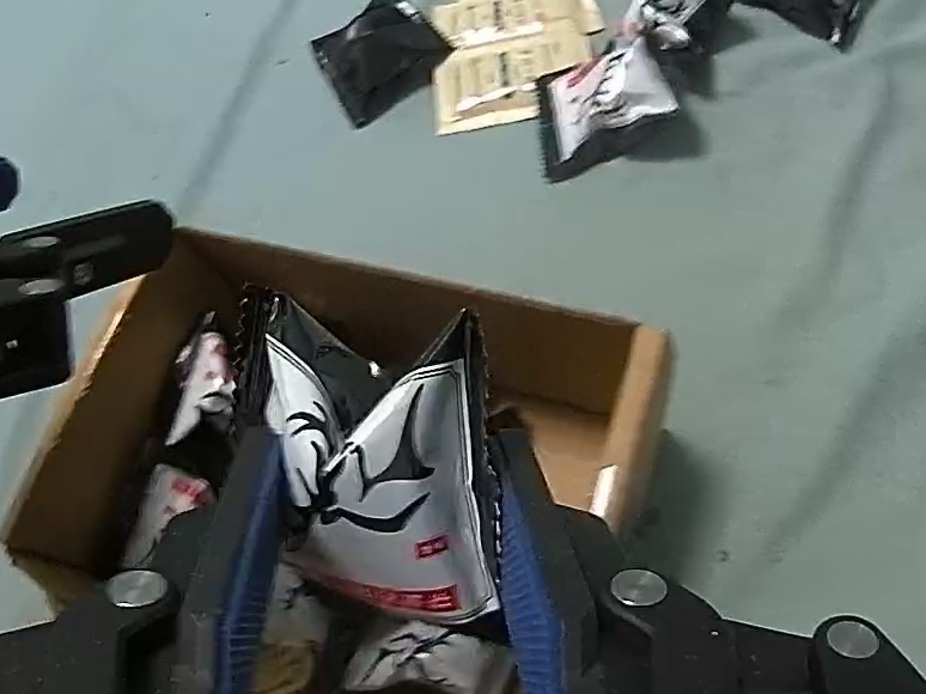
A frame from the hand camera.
Query: Does the small black packet @ 384,54 come in wider than 4 centimeters? Reply YES or NO.
Result: YES
Query: The small black packet @ 384,54: which way does the white-and-black snack packet @ 604,102 have to move to get there, right or left?
Result: left
Query: If the small black packet @ 384,54 were pushed to the brown cardboard box @ 584,378, would it move closer to the viewer or farther from the viewer?
Result: closer
Query: I need the brown cardboard box @ 584,378 at the small black packet @ 384,54. Do I move it left or right in the picture?
Result: left
Query: Regarding the picture, is the white-and-black snack packet @ 604,102 down or up from the brown cardboard box @ 584,378?
Result: up
Query: The brown cardboard box @ 584,378 remains still. In the picture, must the small black packet @ 384,54 travel down or up to get to it?
Result: down
